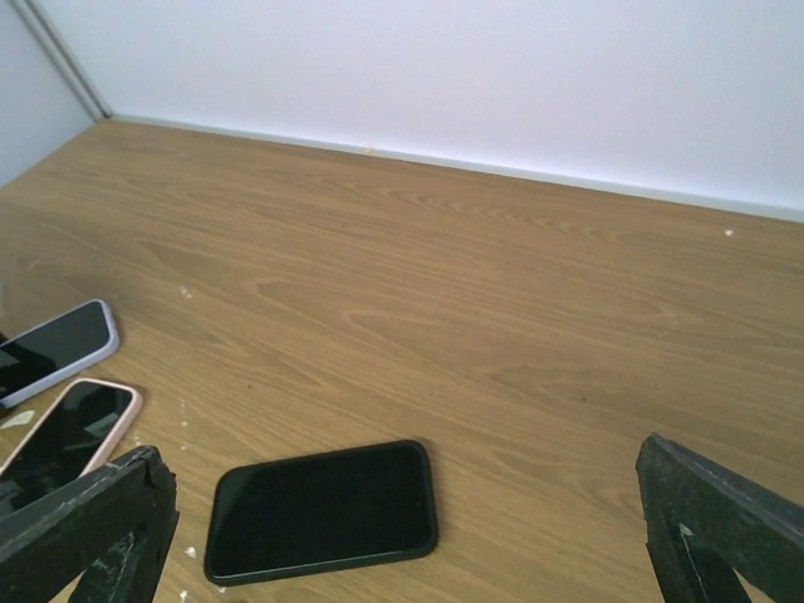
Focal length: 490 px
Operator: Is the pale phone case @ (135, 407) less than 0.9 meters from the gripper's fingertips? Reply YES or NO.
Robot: YES
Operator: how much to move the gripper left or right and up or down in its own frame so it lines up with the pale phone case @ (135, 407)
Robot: 0.224 meters left / 0.185 meters down
